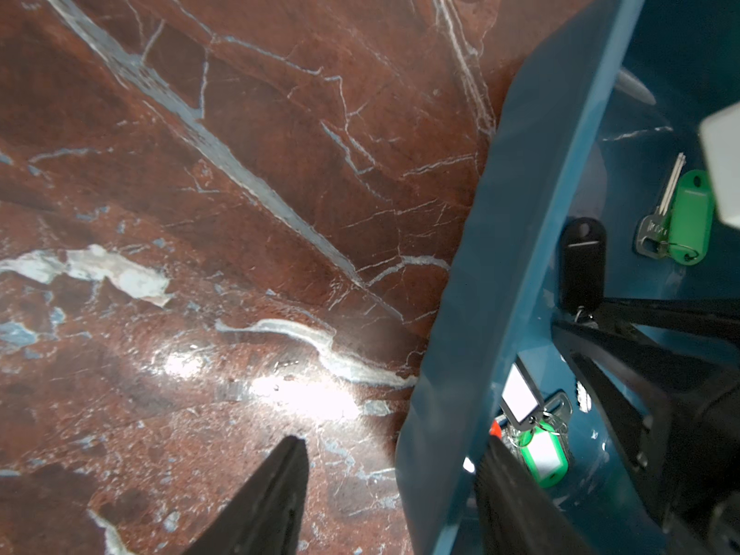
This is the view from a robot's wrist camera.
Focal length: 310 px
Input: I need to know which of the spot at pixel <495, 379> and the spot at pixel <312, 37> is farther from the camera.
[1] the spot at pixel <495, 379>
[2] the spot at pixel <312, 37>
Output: 2
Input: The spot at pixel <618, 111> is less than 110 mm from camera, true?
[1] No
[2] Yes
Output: 1
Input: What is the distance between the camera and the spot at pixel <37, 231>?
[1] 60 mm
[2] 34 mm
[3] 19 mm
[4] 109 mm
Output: 4
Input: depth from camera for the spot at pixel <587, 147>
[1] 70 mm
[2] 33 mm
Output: 1
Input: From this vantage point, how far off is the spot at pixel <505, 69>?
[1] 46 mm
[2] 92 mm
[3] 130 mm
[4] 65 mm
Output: 3
